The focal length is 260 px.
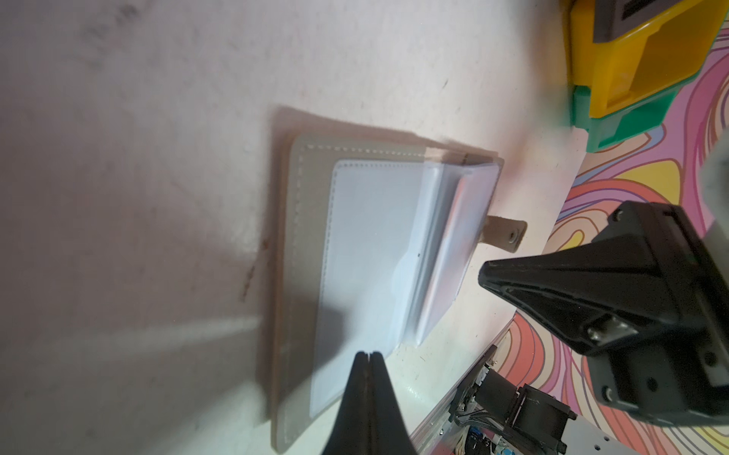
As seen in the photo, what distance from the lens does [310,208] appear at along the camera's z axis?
2.69 inches

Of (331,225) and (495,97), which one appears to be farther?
(495,97)

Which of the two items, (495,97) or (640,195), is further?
(640,195)

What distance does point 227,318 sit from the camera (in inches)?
2.72

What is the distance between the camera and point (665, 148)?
54.6 cm

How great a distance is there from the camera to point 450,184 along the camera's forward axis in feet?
0.363

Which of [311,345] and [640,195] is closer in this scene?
[311,345]

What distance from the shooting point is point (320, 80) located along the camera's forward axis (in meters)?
0.061

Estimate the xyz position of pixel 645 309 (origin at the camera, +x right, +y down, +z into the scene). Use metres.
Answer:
(0.129, 0.037, 0.117)

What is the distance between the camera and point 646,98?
220 mm

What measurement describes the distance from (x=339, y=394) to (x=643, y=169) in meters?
0.795

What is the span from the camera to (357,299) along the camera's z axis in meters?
0.097

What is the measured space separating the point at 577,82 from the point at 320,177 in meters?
0.290

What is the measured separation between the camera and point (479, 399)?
44.1cm

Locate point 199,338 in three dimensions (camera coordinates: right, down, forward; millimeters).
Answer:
(-43, 27, 65)

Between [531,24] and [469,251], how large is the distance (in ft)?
0.403

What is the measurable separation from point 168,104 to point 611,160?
834 mm
